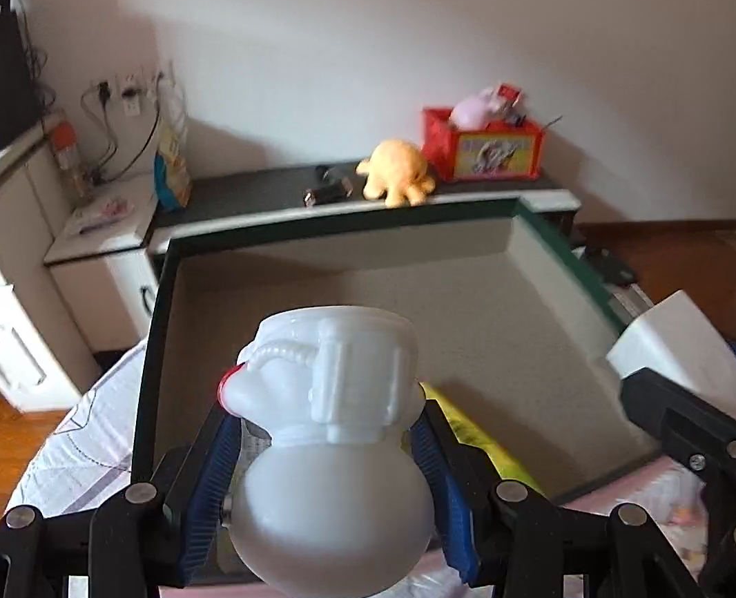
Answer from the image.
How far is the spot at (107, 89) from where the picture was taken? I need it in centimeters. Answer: 91.8
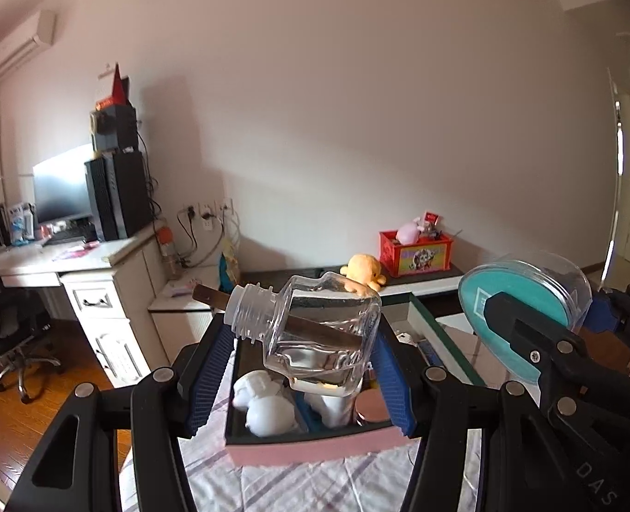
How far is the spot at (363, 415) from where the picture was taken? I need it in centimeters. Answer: 23.9
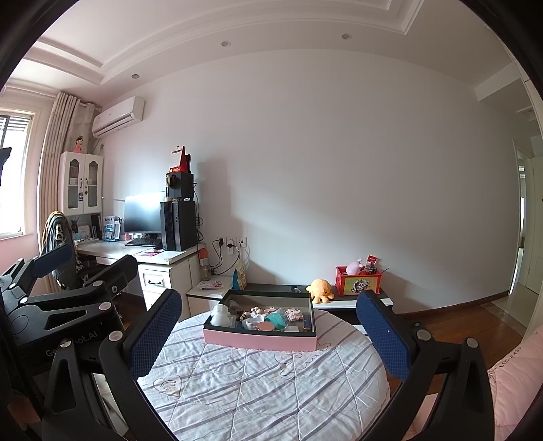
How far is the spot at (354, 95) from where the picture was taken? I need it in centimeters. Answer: 139.3
